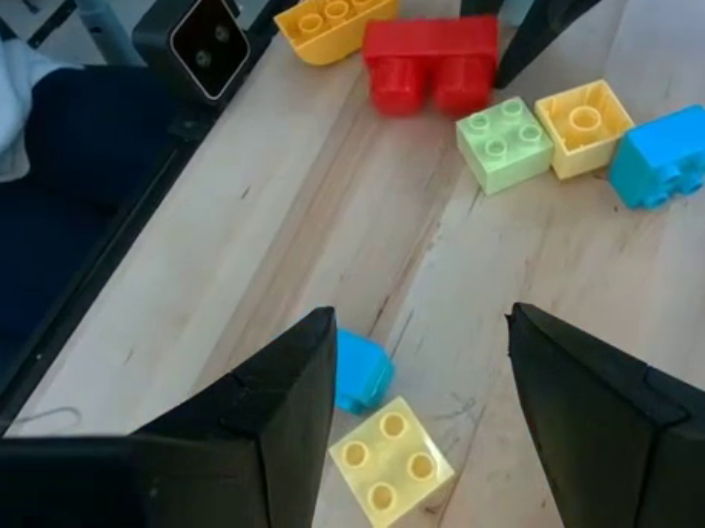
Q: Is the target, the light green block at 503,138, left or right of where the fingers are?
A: Should be right.
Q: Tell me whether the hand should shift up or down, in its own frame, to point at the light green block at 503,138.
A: In the end effector's frame, the vertical direction toward the light green block at 503,138 is up.
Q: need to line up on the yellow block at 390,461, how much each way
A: Slide 0.009 m to the left and 0.069 m down.
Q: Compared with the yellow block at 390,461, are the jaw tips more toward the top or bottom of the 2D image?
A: The jaw tips are nearer the top of the 2D image than the yellow block at 390,461.
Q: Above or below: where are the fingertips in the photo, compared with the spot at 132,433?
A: The fingertips appear above the spot at 132,433 in the photo.
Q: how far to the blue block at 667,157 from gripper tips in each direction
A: Move the gripper 0.095 m to the right, 0.023 m up and 0.092 m forward.
